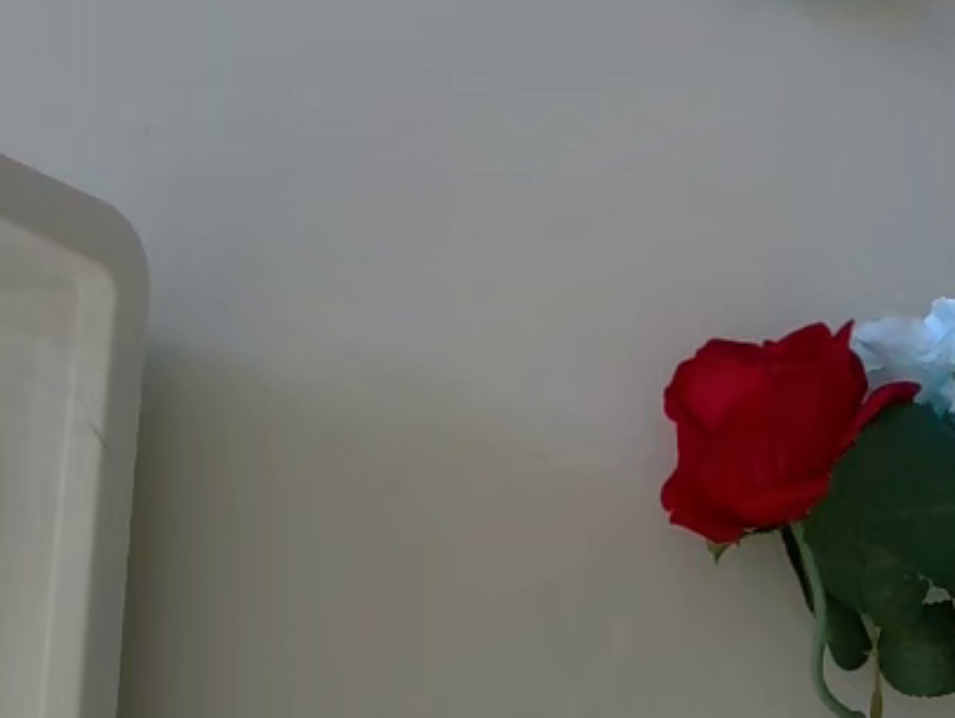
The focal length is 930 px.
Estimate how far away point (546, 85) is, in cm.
35.5
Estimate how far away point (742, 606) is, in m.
0.352
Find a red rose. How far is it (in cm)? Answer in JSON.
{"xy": [775, 431], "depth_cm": 29.6}
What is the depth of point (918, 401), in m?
0.318
